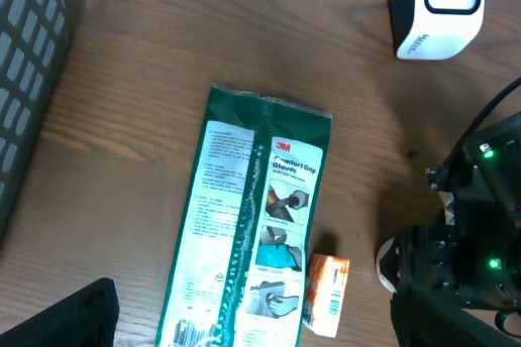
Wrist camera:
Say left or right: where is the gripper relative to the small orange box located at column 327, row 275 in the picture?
Left.

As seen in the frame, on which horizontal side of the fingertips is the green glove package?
Left.

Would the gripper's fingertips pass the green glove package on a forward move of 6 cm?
No.

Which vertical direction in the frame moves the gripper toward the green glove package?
Down.

